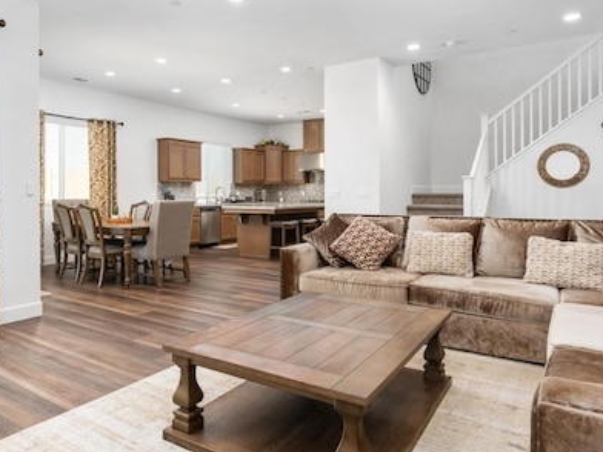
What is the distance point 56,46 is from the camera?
5171 millimetres

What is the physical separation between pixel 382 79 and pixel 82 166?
5013mm

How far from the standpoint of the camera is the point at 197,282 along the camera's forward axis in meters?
5.55

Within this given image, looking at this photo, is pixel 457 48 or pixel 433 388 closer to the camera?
pixel 433 388

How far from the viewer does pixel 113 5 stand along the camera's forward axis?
4.02 metres

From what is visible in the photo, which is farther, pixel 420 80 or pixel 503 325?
pixel 420 80

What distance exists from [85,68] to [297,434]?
5931 mm

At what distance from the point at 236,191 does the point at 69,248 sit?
17.7ft

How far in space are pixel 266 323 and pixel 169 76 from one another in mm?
5336

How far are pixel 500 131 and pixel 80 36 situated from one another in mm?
6154

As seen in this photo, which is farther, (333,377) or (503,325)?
(503,325)

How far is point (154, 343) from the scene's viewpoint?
332 cm

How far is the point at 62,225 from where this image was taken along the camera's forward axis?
5803 millimetres

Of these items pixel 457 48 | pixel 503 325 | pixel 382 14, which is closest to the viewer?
pixel 503 325

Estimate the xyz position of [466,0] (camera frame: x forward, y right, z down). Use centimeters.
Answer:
(417, 153, -210)

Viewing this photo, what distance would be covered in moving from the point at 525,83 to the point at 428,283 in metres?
6.23

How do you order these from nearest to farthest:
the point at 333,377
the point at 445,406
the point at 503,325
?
1. the point at 333,377
2. the point at 445,406
3. the point at 503,325

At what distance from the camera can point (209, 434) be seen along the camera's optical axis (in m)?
2.02

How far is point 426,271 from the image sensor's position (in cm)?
378

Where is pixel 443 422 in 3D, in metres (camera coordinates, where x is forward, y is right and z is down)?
(2.27, 0.67, 0.93)

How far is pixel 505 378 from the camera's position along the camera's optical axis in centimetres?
280

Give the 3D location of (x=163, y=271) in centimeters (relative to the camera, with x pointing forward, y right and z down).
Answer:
(603, -187, 60)

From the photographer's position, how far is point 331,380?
1.69 m
